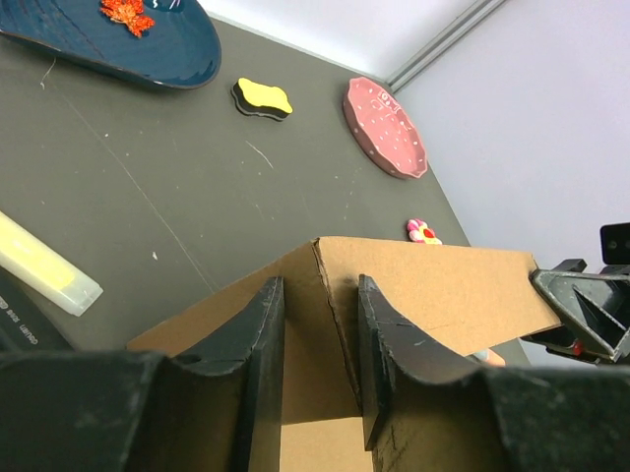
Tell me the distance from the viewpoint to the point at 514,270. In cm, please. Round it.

Approx. 27 cm

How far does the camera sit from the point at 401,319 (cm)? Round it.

Approx. 10 cm

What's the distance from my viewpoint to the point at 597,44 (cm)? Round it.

Approx. 61 cm

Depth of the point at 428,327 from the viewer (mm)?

Approx. 170 mm

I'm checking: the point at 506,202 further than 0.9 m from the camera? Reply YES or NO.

NO

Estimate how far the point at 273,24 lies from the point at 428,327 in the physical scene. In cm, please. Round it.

Approx. 53 cm

